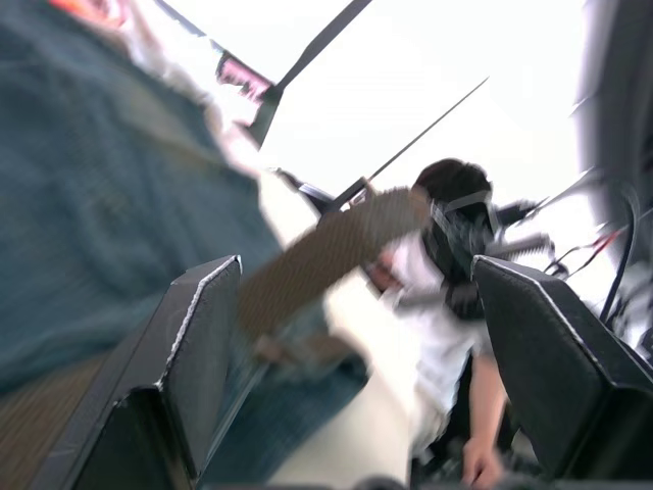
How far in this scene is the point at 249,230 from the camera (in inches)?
14.81

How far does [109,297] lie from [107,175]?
98 millimetres

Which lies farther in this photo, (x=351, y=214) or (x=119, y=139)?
(x=119, y=139)

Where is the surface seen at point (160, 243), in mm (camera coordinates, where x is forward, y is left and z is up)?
(254, 104, -1)

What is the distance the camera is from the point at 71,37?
335 mm

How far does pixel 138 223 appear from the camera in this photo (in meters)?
0.252

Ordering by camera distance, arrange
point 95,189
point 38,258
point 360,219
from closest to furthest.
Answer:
1. point 360,219
2. point 38,258
3. point 95,189

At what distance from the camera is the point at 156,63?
0.458 m

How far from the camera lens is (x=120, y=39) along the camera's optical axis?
0.421m

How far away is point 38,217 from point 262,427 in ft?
0.521

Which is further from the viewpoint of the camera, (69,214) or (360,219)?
(69,214)

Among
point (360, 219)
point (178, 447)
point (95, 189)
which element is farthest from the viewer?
point (95, 189)

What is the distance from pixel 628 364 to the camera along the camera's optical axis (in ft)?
0.200

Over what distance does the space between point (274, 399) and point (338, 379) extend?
70 mm

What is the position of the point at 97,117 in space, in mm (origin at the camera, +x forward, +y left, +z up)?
(290, 165, 91)

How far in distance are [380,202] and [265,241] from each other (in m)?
0.271

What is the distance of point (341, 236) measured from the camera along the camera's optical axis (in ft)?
0.417

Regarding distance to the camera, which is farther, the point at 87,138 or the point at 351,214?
the point at 87,138

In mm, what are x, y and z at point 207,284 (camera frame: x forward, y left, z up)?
(78, 23, -8)

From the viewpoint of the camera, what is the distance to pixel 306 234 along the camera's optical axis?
13.1 cm

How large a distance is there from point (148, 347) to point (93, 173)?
0.231m

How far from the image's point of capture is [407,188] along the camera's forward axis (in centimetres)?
13.2

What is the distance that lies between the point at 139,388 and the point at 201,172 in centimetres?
33.7
